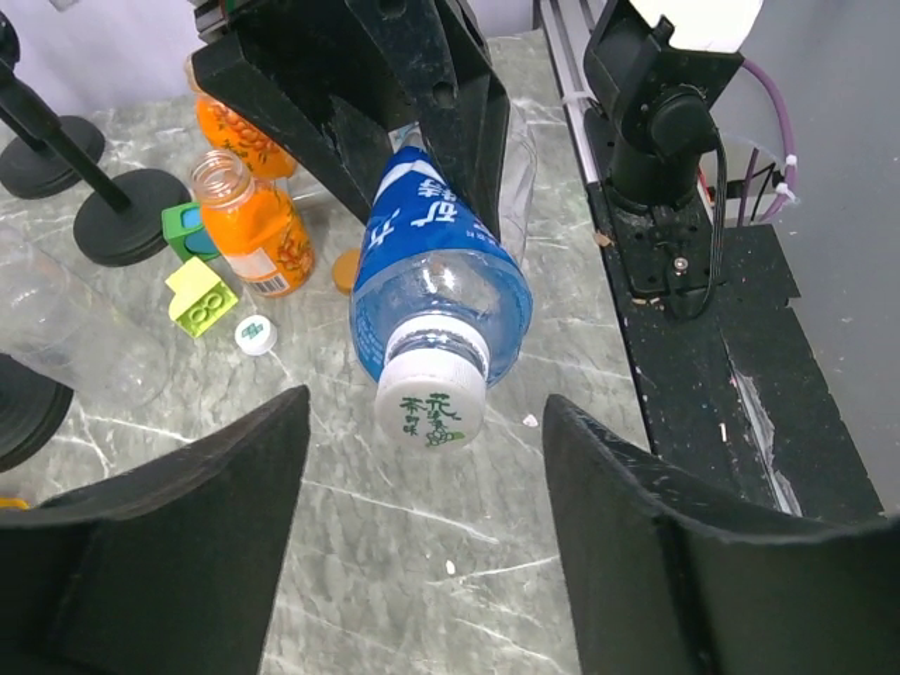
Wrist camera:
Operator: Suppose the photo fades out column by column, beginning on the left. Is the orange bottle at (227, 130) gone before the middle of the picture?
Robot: yes
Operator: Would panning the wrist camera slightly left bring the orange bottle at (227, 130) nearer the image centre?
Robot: yes
